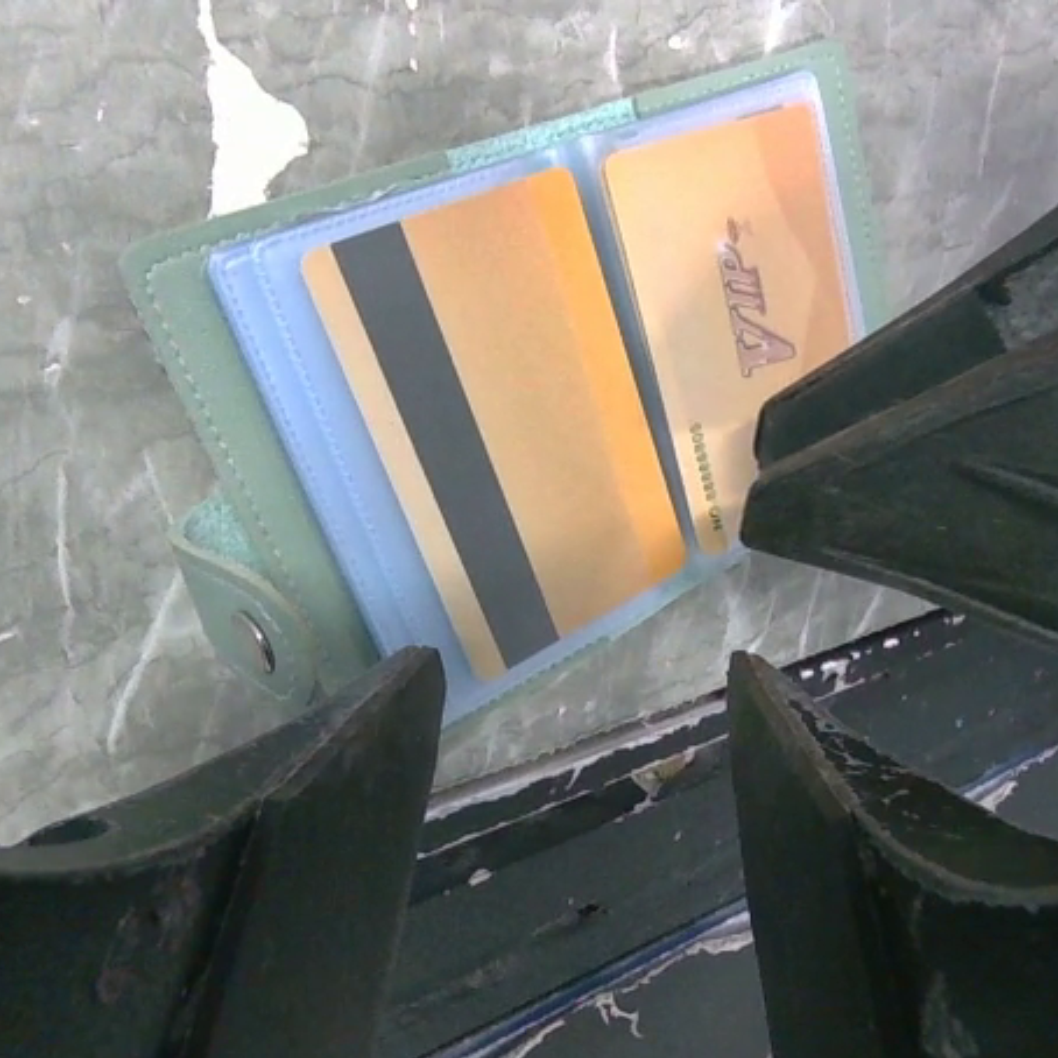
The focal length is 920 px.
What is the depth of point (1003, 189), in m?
0.249
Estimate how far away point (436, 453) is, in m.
0.167
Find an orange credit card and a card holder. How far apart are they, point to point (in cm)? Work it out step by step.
Orange credit card: at (721, 208), depth ~ 18.7 cm
Card holder: at (374, 541), depth ~ 16.5 cm
Gap in the image plane ~ 9.5 cm
Depth gap = 18.7 - 16.5 = 2.2 cm
Distance = sqrt(gap in the image plane**2 + depth gap**2) = sqrt(9.5**2 + 2.2**2) = 9.8 cm
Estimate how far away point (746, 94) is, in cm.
18.9
